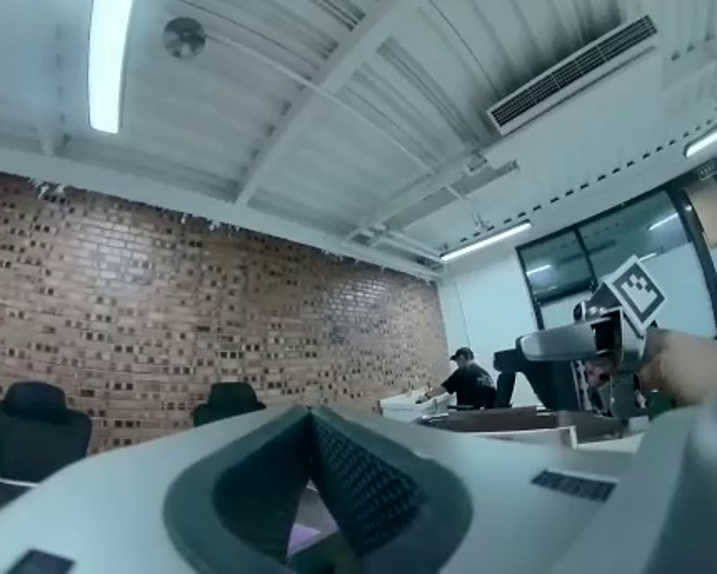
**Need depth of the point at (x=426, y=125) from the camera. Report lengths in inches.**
109.8 in

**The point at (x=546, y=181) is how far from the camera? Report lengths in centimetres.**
353.9 cm

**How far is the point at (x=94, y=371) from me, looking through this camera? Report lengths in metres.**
1.229 m

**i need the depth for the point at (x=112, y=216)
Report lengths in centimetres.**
163.2 cm

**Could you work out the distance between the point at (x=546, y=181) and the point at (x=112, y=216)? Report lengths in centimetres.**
580.8 cm

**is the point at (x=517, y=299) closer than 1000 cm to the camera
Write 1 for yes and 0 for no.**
1

